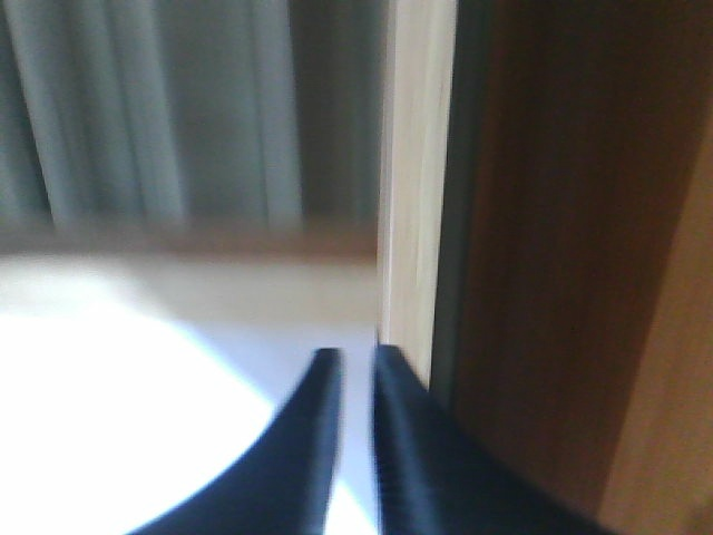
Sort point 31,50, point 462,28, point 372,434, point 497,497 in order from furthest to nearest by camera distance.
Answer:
1. point 31,50
2. point 462,28
3. point 372,434
4. point 497,497

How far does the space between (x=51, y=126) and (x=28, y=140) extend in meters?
0.036

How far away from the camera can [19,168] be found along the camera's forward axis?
0.631 metres

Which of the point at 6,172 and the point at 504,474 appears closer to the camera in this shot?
the point at 504,474

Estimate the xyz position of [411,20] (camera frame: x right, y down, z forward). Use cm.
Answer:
(1.5, -6.1, 14.8)

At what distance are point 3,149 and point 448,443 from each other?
0.683m

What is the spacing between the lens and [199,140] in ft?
2.055

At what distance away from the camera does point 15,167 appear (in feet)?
2.055

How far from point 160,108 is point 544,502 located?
0.626 m

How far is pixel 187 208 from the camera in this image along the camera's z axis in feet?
2.194

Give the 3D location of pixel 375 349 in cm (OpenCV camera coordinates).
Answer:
(0.4, 2.0, 10.8)

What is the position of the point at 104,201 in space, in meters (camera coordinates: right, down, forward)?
(-0.300, -0.056, 0.660)

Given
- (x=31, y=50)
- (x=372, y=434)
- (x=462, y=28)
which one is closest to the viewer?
(x=372, y=434)

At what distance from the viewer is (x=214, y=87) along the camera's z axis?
1.970 ft

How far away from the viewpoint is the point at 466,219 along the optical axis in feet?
0.588

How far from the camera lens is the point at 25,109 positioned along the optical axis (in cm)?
60.7

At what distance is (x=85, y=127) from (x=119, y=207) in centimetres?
9.8

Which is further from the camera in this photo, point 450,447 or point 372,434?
point 372,434

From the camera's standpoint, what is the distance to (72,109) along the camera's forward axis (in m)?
0.613

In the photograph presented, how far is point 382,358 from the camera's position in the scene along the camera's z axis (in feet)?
0.338

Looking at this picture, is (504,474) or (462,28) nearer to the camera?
(504,474)
